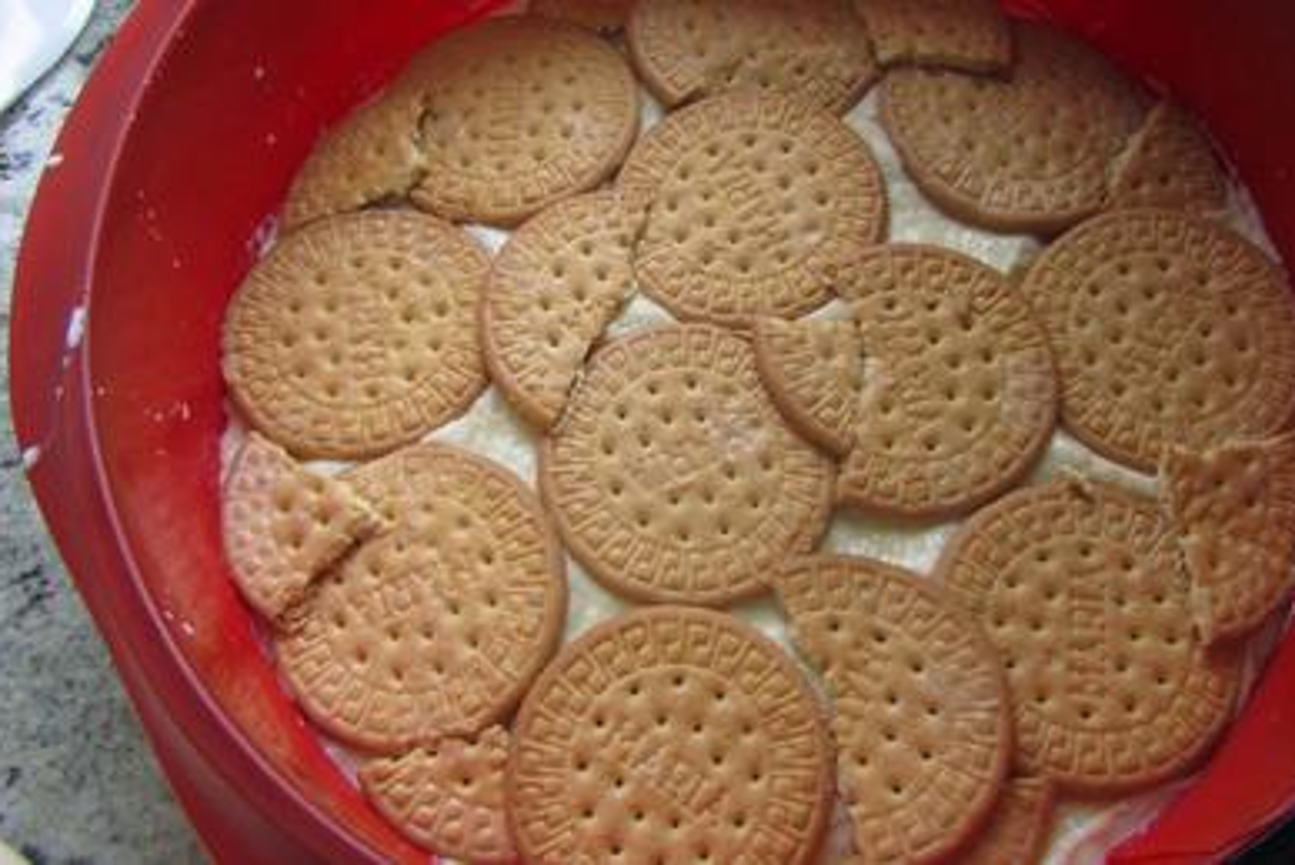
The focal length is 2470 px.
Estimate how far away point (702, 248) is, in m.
0.533
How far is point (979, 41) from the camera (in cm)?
55.6
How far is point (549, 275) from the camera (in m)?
0.529
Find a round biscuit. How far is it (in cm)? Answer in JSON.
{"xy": [1093, 636], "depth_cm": 49.5}
